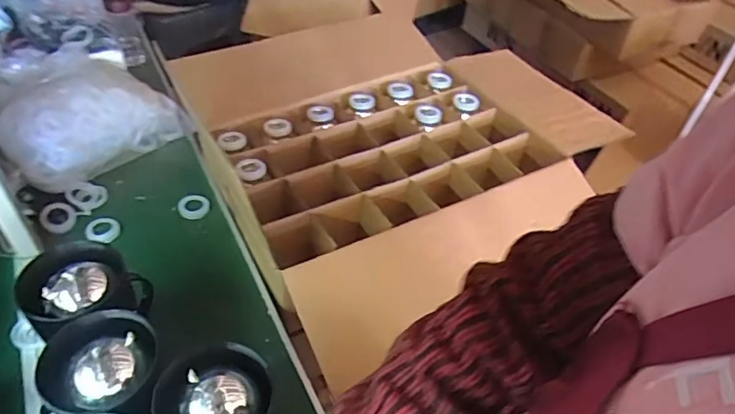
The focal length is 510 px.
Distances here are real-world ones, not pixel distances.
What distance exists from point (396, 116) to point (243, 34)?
76.7 centimetres

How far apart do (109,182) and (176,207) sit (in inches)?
5.28

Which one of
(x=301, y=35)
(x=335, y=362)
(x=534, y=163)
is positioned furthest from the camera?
(x=301, y=35)

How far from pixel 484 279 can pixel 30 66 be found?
35.18 inches

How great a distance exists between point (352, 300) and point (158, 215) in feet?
1.30

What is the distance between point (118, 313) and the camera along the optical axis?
590mm

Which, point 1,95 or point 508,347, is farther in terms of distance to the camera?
point 1,95

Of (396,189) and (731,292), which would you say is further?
(396,189)

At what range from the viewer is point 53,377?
54.7cm

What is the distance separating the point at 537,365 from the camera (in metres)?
0.38

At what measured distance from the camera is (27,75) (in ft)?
2.89

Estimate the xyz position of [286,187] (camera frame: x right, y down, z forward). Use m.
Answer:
(-0.156, -0.037, 0.971)

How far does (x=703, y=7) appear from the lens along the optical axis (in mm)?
1619

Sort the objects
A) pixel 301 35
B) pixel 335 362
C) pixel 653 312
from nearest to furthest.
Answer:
1. pixel 653 312
2. pixel 335 362
3. pixel 301 35

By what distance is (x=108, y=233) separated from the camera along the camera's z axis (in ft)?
2.85

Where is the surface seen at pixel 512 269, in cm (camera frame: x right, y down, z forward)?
(10.6, 4.6, 37.8)

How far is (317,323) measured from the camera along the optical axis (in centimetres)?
83.2

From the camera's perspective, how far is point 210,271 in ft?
2.95

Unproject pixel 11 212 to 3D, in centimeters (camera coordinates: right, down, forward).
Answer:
(-49.5, 0.8, 69.5)

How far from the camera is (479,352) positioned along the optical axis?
39.1 cm

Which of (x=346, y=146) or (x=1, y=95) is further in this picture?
(x=346, y=146)

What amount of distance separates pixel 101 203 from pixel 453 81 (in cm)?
79.8

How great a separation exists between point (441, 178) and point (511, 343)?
0.65 m
